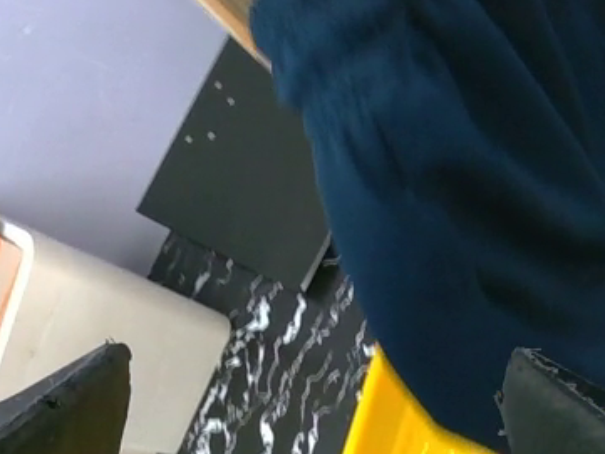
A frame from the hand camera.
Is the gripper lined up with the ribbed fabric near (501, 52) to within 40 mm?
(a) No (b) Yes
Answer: (a)
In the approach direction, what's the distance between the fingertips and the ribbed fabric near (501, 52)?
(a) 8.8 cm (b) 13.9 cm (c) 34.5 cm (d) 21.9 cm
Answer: (b)
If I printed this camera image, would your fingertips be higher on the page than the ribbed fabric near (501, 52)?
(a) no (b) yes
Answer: (a)
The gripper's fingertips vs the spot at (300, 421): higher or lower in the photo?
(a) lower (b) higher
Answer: (b)
